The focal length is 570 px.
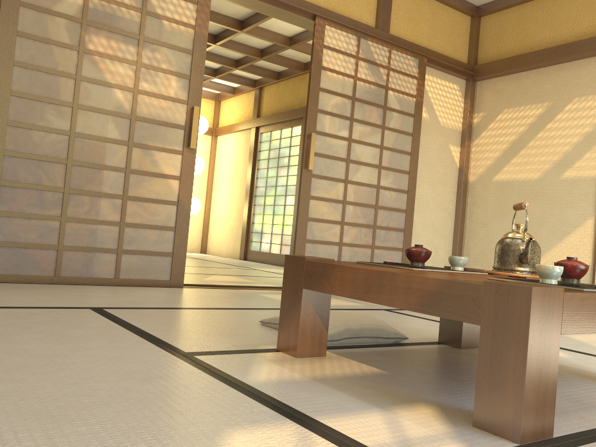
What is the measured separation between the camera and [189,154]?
4.06 meters

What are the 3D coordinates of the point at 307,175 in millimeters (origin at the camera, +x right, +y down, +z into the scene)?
(76, -396, 4651)

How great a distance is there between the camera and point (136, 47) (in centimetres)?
383

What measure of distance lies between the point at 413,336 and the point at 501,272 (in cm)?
66

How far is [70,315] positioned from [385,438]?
5.49ft

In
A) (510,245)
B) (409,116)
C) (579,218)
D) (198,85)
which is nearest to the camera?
(510,245)

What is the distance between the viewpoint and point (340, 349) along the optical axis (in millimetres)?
2199

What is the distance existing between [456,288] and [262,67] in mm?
7883

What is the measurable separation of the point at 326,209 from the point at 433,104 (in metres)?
1.75

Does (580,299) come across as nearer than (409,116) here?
Yes

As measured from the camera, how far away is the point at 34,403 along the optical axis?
1.25 metres

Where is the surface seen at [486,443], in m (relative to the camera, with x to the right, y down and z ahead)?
(0.41, 0.48, 1.24)

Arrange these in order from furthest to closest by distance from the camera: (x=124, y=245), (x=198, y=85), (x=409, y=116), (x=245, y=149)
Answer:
(x=245, y=149), (x=409, y=116), (x=198, y=85), (x=124, y=245)

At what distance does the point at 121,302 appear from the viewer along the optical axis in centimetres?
297

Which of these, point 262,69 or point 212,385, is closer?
point 212,385

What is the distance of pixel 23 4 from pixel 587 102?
4.43 m

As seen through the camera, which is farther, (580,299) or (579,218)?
(579,218)

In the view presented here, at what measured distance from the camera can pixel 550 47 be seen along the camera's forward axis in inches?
203

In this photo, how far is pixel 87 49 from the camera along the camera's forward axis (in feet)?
12.0

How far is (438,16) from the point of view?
18.5 feet

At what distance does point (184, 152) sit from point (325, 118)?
131cm

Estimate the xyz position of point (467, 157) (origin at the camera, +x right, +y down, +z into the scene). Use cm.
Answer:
(175, -68, 585)

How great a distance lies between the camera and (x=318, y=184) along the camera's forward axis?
15.5 feet
